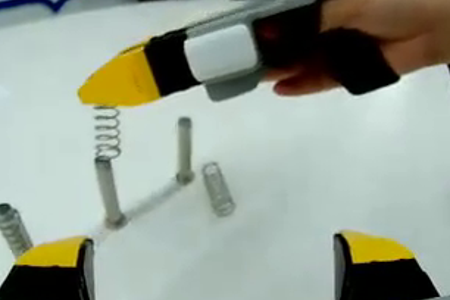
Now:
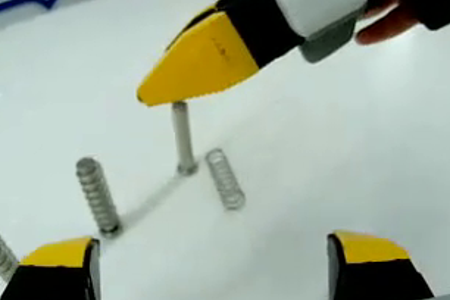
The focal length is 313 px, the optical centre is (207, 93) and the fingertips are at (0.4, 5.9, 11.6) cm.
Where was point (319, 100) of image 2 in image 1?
[311, 129]
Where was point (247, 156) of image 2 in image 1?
[240, 171]
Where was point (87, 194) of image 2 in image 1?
[100, 186]
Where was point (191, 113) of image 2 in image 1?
[195, 130]
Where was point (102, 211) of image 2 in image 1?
[110, 202]
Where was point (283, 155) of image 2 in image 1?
[272, 174]
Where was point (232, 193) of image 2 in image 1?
[223, 202]
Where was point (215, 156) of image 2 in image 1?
[210, 169]
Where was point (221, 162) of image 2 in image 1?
[215, 174]
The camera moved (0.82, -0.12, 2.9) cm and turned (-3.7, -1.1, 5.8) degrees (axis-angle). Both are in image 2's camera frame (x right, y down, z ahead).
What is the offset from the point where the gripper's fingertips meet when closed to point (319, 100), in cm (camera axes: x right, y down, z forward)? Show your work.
Match in image 1: (311, 129)
Lens distortion: small
With the camera's turn undone = (311, 129) rotated by (3.7, 1.1, -5.8) degrees = (319, 98)
Shift in y = 98 - 100 = -2 px, too small to triangulate
Estimated depth ≈ 32.1 cm
Right of the camera ≈ 12.1 cm
Down from the camera ≈ 0.8 cm
From the fingertips = (right, down, depth) - fingertips = (12.1, 0.8, 32.1) - (0.4, 5.9, 11.6) = (11.7, -5.1, 20.5) cm
Is that point where the fingertips would close? no
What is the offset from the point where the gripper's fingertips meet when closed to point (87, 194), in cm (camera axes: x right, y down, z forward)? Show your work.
Match in image 1: (100, 186)
Lens distortion: too large to triangulate
Estimated depth ≈ 16.6 cm
Right of the camera ≈ -7.0 cm
Down from the camera ≈ 5.9 cm
From the fingertips = (right, down, depth) - fingertips = (-7.0, 5.9, 16.6) - (0.4, 5.9, 11.6) = (-7.4, 0.0, 5.0) cm
Is that point where the fingertips would close? no
